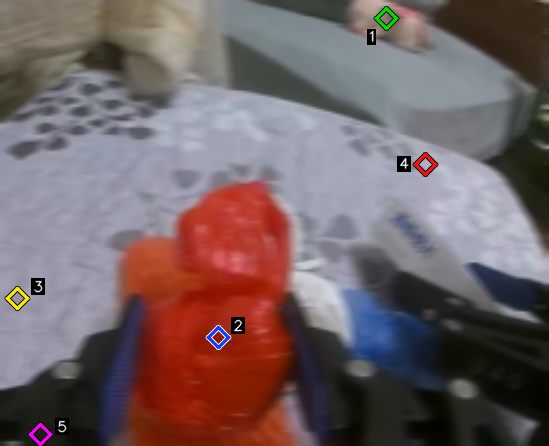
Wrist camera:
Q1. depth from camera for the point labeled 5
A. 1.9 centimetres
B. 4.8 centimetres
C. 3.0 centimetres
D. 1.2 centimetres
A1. B. 4.8 centimetres

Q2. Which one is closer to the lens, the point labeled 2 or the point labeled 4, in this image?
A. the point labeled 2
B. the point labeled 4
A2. A. the point labeled 2

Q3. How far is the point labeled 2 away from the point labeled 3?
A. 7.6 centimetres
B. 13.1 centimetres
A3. B. 13.1 centimetres

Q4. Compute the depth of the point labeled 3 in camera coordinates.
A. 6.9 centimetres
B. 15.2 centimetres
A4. B. 15.2 centimetres

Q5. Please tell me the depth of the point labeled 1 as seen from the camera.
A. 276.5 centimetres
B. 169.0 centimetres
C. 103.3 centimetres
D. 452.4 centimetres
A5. C. 103.3 centimetres

